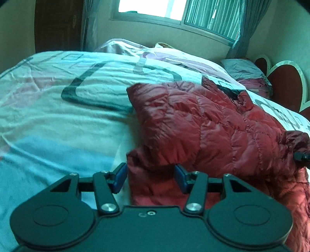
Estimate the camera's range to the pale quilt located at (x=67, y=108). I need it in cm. 21.7 cm
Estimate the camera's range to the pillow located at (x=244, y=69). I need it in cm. 118.5 cm
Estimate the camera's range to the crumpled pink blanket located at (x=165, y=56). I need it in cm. 57.9 cm
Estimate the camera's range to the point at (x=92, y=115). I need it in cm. 21.7 cm
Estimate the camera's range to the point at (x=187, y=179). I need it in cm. 10.2 cm
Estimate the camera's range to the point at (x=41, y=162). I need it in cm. 14.0 cm
